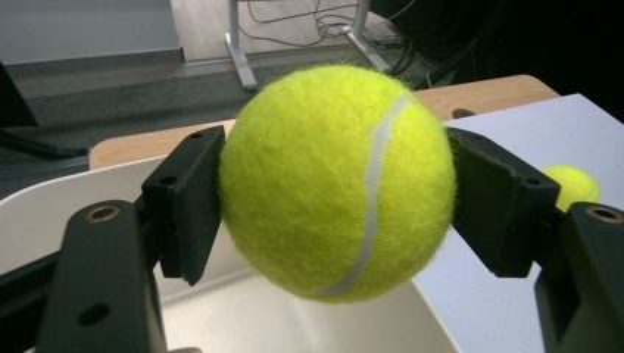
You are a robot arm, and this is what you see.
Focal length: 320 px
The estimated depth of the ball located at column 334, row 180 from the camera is 5.8 centimeters.
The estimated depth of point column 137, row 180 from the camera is 18.5 centimeters.
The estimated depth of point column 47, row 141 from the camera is 123.7 centimeters.
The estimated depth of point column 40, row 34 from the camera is 138.3 centimeters.
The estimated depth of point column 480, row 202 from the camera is 8.4 centimeters.
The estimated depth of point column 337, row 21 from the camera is 223.7 centimeters.
